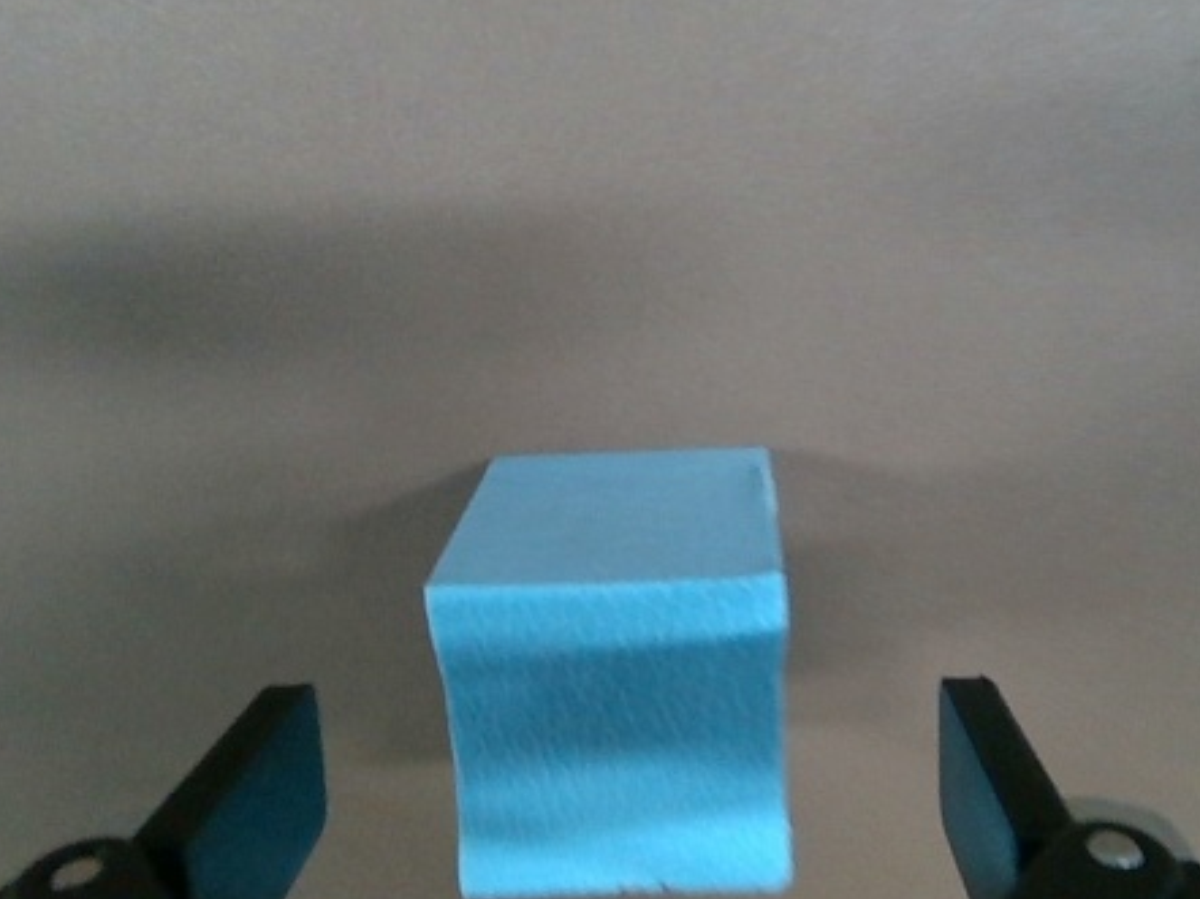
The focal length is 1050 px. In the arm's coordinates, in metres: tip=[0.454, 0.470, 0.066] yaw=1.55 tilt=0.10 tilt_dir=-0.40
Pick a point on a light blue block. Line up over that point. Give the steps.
Light blue block: pixel (617, 669)
Going straight down, the gripper lands at: (632, 701)
Gap right in the picture ≈ -0.001 m
Gap up in the picture ≈ 0.010 m
Picture right, in the arm's axes = (cos(yaw), sin(yaw)) = (cos(1.55), sin(1.55)) = (0.021, 1.000)
Picture up, in the arm's axes = (-sin(yaw), cos(yaw)) = (-1.000, 0.021)
Move = gap right × picture right + gap up × picture up = -0.001 × (0.021, 1.000) + 0.010 × (-1.000, 0.021) = (-0.010, -0.001) m
Goal = tip + move = (0.454, 0.470) + (-0.010, -0.001) = (0.444, 0.469) m
Distance to move = √((-0.010)² + (-0.001)²) = 0.010 m
Lined up to begin with (within 0.02 m)? 0.010 < 0.02, so yes
